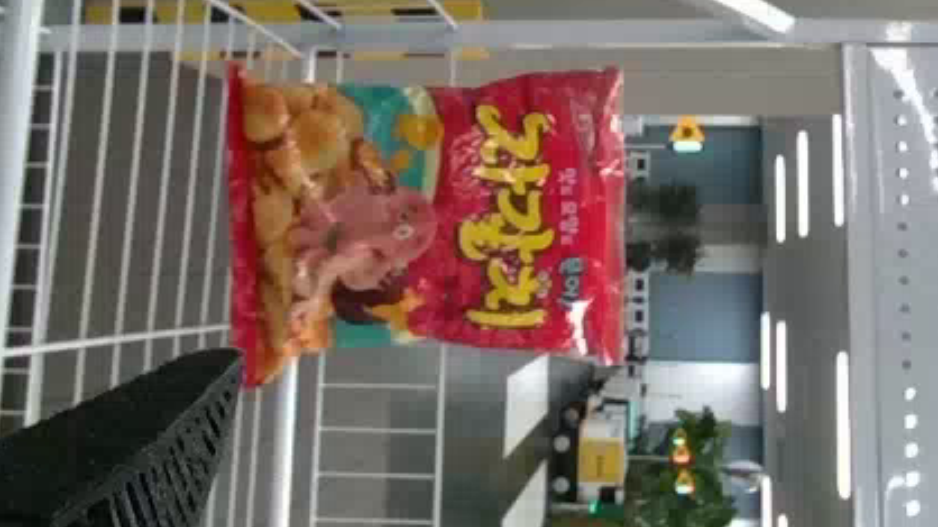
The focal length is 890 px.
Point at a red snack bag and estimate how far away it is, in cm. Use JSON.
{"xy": [405, 216], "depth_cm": 47.1}
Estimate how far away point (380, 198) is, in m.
0.471
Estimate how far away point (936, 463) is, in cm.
50.3
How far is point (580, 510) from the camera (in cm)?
800.6
